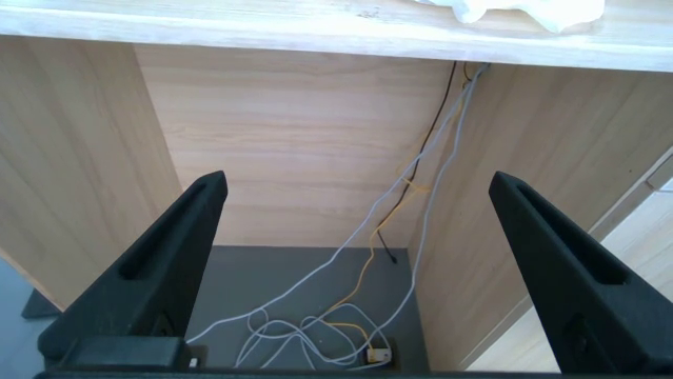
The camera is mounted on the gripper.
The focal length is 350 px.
**Question:** does the surface at (630, 117) sit further than 0.33 m away from the lens
**Answer:** yes

**Question:** What's the depth of the surface at (235, 30) in this frame, in meters?
**Answer:** 0.229 m

**Question:** Does the surface at (572, 303) or the surface at (39, 160) sit farther from the camera?
**Answer:** the surface at (39, 160)

